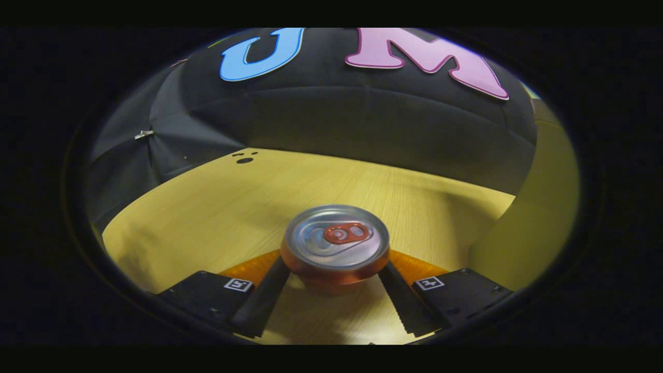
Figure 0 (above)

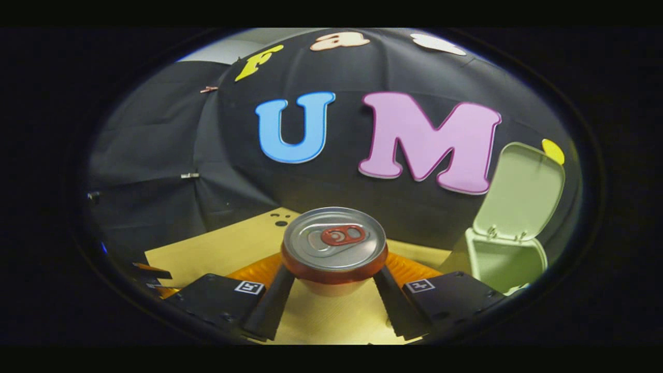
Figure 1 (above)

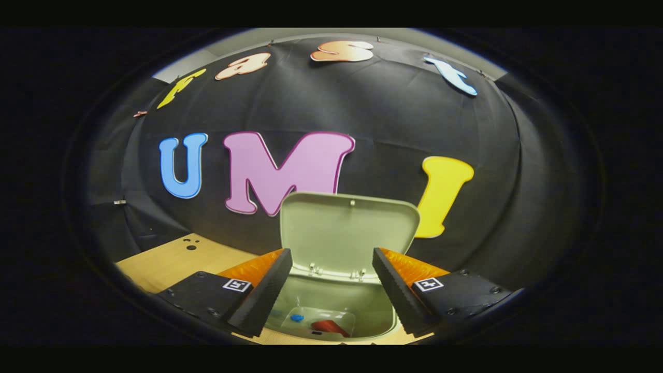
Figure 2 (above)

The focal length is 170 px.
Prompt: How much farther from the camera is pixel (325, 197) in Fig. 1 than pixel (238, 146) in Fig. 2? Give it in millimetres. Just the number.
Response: 203

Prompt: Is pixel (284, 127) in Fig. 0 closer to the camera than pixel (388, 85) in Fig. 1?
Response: no

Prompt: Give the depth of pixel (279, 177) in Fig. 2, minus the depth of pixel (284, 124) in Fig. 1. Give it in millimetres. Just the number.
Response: -113

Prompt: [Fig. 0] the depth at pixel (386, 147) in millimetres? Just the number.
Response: 417

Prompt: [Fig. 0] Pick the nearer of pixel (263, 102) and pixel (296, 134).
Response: pixel (263, 102)

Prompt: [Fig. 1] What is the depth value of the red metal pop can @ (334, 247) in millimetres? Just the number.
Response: 86

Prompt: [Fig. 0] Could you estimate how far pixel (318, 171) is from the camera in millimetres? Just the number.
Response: 364

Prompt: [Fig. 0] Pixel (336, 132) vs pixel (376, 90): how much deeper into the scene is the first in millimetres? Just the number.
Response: 141

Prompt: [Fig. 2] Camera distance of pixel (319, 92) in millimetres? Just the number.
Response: 336

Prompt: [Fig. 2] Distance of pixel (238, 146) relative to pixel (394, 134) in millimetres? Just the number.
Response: 407

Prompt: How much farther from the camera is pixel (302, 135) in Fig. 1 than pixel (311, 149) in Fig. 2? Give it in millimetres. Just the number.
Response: 132

